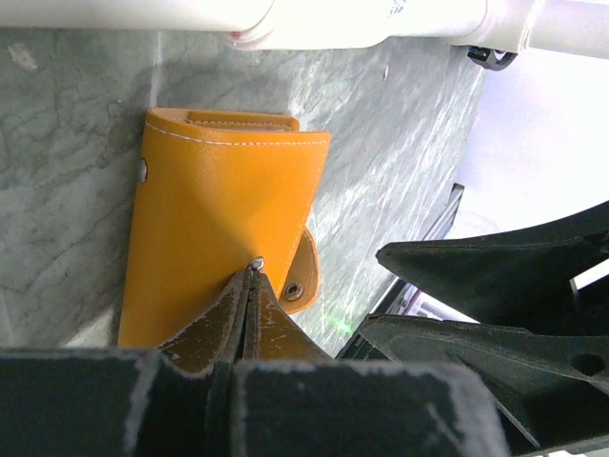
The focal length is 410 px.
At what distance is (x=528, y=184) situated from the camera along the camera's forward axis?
21.93 inches

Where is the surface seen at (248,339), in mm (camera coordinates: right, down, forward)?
(-12, 23, 84)

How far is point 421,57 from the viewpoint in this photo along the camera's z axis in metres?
0.263

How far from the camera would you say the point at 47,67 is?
8.3 centimetres

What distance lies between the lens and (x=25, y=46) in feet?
0.255

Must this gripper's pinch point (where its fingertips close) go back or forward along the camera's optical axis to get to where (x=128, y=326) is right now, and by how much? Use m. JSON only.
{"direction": "back", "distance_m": 0.019}

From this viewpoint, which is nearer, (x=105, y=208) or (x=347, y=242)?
(x=105, y=208)

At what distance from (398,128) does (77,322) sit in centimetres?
23.1

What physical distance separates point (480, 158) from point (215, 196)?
0.538 metres

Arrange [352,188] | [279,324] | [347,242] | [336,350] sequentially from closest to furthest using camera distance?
[279,324] < [352,188] < [347,242] < [336,350]

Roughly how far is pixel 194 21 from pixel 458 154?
459mm

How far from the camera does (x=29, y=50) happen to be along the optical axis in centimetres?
7.9

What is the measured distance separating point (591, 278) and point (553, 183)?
1.216 feet

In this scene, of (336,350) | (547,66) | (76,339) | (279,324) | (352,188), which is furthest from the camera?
(547,66)

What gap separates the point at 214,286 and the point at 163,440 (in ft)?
0.303

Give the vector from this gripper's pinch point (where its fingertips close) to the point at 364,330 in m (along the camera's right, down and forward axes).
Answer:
(0.045, 0.026, 0.033)

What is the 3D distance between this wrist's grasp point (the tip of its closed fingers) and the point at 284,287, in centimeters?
2.8

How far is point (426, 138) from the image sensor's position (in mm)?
354

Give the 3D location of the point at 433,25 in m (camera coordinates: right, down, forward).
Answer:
(0.056, -0.089, 0.184)

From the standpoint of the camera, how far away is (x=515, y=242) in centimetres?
20.3

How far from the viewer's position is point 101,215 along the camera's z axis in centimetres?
11.0

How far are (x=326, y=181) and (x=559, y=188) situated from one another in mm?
435

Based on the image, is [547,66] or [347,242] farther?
[547,66]

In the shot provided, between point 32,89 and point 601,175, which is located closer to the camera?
point 32,89

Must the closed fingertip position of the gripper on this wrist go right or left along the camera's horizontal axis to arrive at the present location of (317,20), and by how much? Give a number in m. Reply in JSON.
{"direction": "right", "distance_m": 0.023}

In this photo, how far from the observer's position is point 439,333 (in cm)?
16.9

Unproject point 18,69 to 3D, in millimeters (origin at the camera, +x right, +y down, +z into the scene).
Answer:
(-58, -32, 78)
